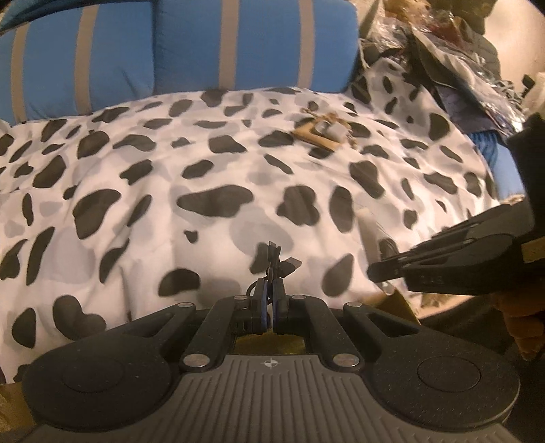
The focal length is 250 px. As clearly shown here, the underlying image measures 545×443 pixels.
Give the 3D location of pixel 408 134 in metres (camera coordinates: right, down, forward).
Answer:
(0.364, -0.245, 0.564)

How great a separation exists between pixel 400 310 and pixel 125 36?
794mm

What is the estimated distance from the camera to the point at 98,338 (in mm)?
61

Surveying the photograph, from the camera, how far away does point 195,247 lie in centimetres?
28.3

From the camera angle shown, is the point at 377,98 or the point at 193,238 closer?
the point at 193,238

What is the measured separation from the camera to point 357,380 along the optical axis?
0.169 feet

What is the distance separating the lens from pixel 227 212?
328 mm

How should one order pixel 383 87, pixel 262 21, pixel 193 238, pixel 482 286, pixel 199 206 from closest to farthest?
pixel 482 286 < pixel 193 238 < pixel 199 206 < pixel 262 21 < pixel 383 87

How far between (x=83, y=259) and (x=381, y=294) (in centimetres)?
36.3

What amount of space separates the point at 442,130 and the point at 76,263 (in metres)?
0.79

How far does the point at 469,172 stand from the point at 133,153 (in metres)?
0.72

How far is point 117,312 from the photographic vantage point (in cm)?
23.4

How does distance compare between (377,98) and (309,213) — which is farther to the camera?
(377,98)

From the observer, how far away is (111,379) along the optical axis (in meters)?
0.05

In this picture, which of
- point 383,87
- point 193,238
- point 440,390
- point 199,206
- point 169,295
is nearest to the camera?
point 440,390

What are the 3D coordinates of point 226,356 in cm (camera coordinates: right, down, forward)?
(-1.2, 3.6, 6.3)

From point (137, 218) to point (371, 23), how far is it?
939 millimetres

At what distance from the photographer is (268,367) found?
0.06 meters

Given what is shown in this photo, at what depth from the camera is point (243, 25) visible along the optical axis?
1.625 feet

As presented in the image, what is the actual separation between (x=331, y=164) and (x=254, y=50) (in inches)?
15.66

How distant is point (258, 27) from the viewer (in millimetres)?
508

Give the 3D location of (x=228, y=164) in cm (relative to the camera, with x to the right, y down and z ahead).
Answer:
(-7.0, -10.4, 40.6)
